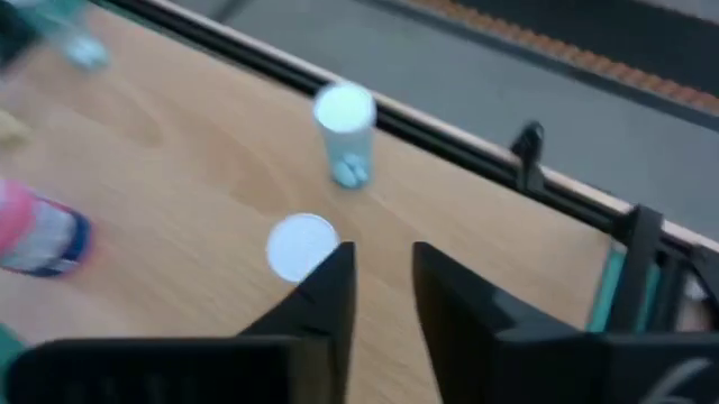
What is the distance between the camera and the white cap located at [345, 108]? Report lengths in inches. Just the number.
6.3
How far should the jaws open to grab the white cap located at [345, 108]? Report lengths in inches. Just the number.
1.1
